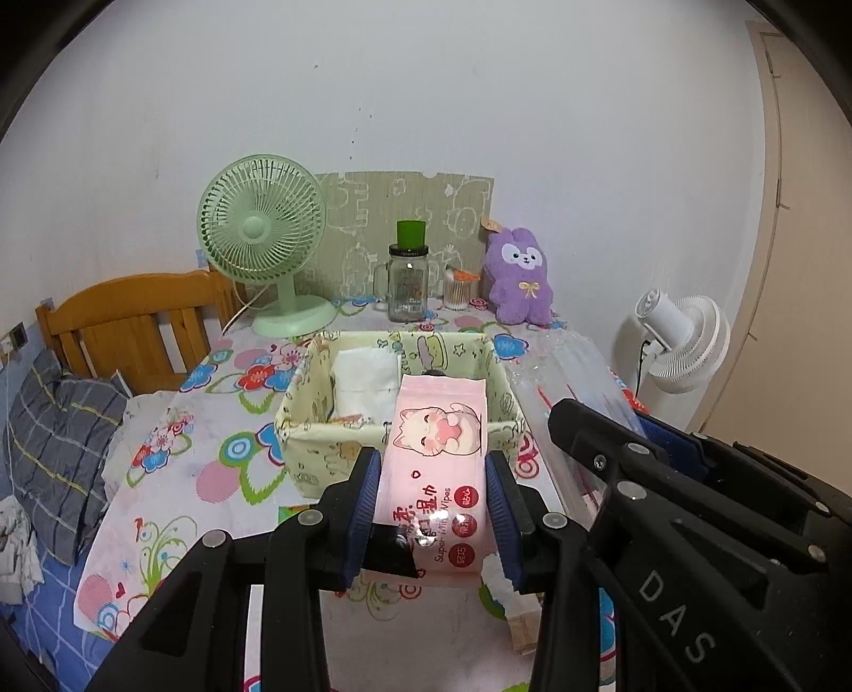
Question: Which is the smaller physical object here, the purple plush rabbit or the cartoon cat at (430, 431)?
Answer: cartoon cat

Question: Which way does the mint-green desk fan have to go in the picture to reach the cartoon cat? Up or down?
Answer: down

Question: Which side of the image would the cartoon cat move toward on its way to the mint-green desk fan, the left or the right?
Answer: left

Question: Should the mint-green desk fan go down or up in the frame in order to reach the pale yellow cartoon-print fabric bin at (320, 452)?
Answer: down

Question: To get the purple plush rabbit over to the pale yellow cartoon-print fabric bin at (320, 452), would it have to go right or left in the image?
Answer: left

Question: If you start at the cartoon cat and move toward the purple plush rabbit in the picture, do you go down or up?
Answer: up

Question: The mint-green desk fan is staying where it is; to get the pale yellow cartoon-print fabric bin at (320, 452) there, must it go farther from the camera or closer to it?
Answer: farther

Question: Relative to where the purple plush rabbit is, is the mint-green desk fan farther from the lens or closer to it?
Answer: closer

